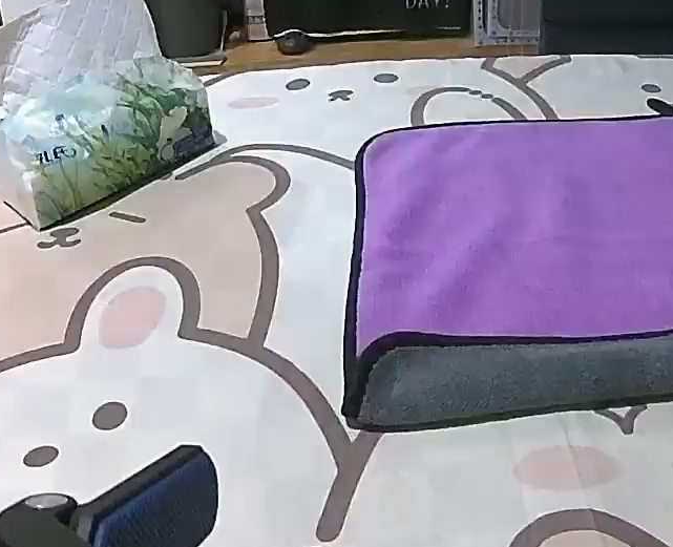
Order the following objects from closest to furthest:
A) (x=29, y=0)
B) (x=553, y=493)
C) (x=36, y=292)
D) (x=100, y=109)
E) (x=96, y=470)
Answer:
(x=553, y=493) < (x=96, y=470) < (x=36, y=292) < (x=100, y=109) < (x=29, y=0)

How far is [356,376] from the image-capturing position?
0.385 m

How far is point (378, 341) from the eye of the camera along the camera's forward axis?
0.400 meters

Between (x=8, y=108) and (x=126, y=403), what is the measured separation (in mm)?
283

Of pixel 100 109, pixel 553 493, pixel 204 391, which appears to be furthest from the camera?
pixel 100 109

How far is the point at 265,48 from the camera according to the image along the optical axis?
91.96 inches

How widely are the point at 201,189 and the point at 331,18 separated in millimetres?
1810

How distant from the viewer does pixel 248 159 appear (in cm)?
63.7

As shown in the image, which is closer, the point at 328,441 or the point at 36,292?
the point at 328,441

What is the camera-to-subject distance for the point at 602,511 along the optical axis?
1.065 ft

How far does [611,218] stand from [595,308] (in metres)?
0.102

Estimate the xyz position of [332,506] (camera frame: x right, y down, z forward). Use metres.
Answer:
(-0.004, 0.106, 0.347)

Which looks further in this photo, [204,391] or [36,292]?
[36,292]

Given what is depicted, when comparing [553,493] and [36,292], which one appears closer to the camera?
[553,493]

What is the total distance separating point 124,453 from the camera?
1.269ft

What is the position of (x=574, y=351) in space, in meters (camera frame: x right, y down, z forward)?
(0.123, 0.041, 0.393)

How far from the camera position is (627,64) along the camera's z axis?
0.751 meters

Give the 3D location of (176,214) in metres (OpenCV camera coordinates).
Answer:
(-0.120, -0.043, 0.579)

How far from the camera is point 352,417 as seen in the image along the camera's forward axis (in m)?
0.386

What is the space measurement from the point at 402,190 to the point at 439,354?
18.9 centimetres

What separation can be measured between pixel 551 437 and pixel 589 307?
0.334ft

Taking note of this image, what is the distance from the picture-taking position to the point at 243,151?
25.69 inches

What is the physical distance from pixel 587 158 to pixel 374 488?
345mm
